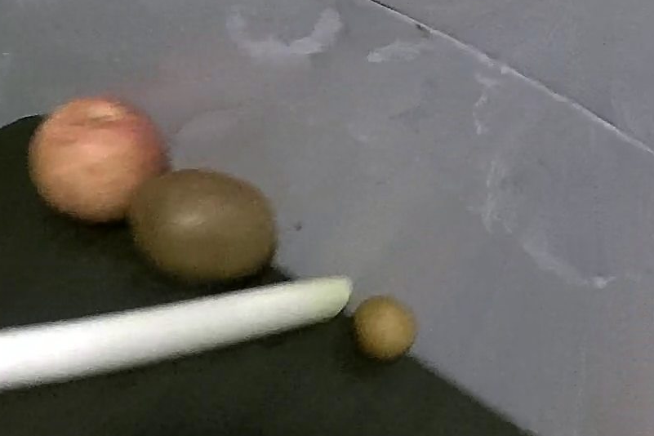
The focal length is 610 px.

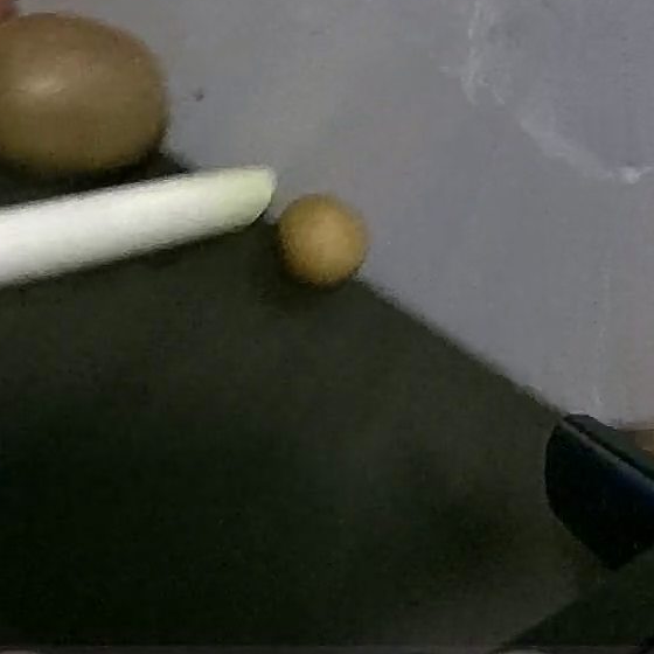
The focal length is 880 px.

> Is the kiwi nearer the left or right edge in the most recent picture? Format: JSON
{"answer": "left"}
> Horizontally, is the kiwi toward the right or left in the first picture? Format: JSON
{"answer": "left"}
